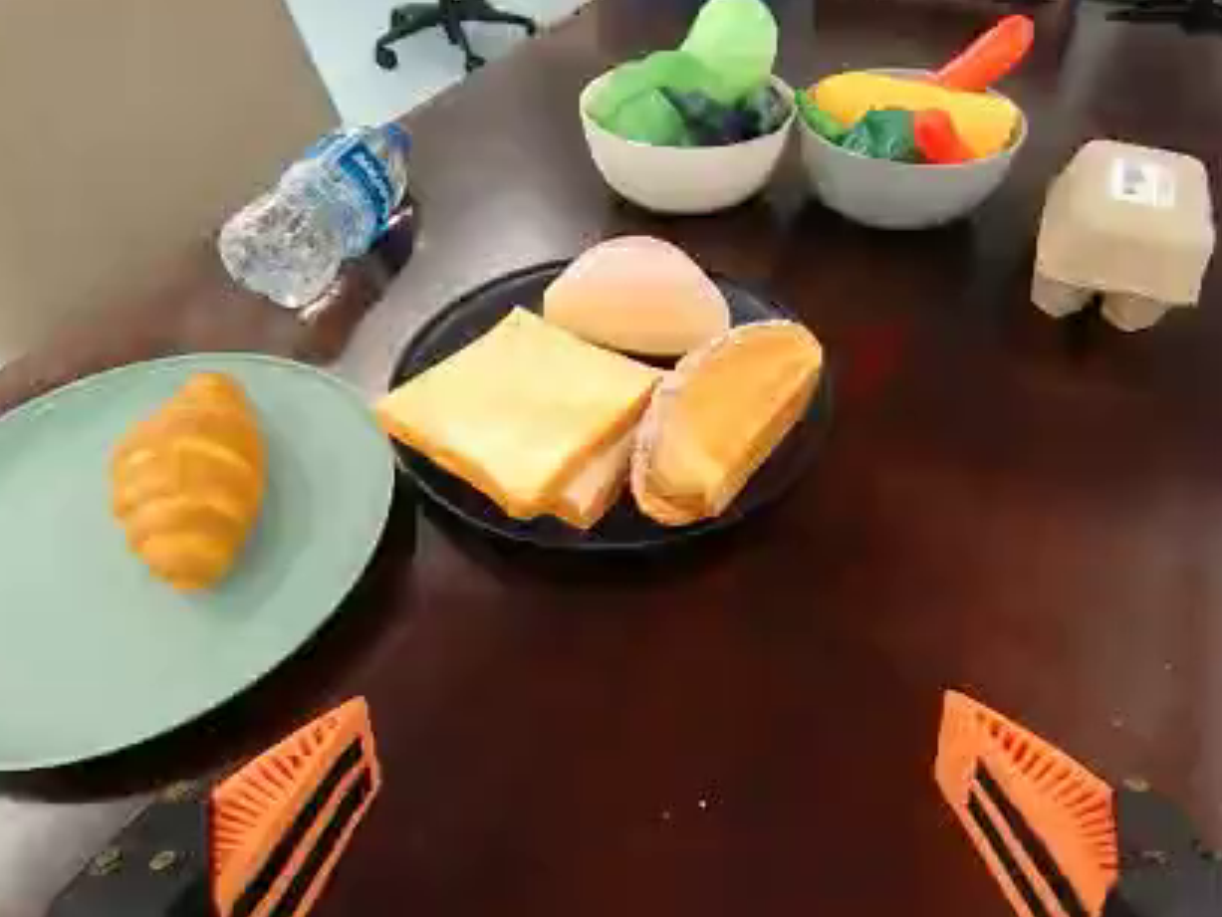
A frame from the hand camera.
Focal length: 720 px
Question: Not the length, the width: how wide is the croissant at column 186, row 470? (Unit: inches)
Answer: About 3.3 inches, judging by the image.

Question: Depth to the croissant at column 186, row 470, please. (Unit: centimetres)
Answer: 33.9 centimetres.

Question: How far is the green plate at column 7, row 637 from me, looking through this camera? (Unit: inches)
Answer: 12.8 inches from the camera.

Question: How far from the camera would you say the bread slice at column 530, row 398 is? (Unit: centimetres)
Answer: The bread slice at column 530, row 398 sits about 37.5 centimetres away.

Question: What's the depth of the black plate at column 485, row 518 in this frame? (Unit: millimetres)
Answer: Estimated at 359 millimetres.

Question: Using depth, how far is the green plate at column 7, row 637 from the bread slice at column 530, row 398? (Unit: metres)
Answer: That's roughly 0.266 metres.

